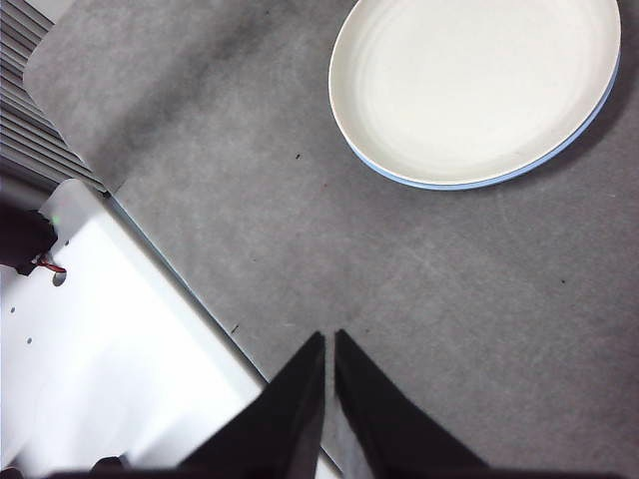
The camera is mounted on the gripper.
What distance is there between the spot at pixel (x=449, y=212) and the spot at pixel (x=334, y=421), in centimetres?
The distance from the spot at pixel (x=449, y=212) to the spot at pixel (x=334, y=421) is 16.9 cm.
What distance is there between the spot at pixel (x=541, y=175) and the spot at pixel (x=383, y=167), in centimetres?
The distance from the spot at pixel (x=541, y=175) to the spot at pixel (x=383, y=167) is 10.7 cm.
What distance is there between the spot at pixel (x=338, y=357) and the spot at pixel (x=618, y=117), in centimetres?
The distance from the spot at pixel (x=338, y=357) to the spot at pixel (x=618, y=117) is 29.5 cm.
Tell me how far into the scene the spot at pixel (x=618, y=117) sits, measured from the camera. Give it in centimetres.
The spot at pixel (x=618, y=117) lies at roughly 30.1 cm from the camera.
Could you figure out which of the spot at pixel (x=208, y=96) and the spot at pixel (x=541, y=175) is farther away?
Between the spot at pixel (x=208, y=96) and the spot at pixel (x=541, y=175), the more distant from the lens is the spot at pixel (x=208, y=96).
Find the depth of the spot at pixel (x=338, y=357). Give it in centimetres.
Measured from the camera, the spot at pixel (x=338, y=357) is 10.4 cm away.
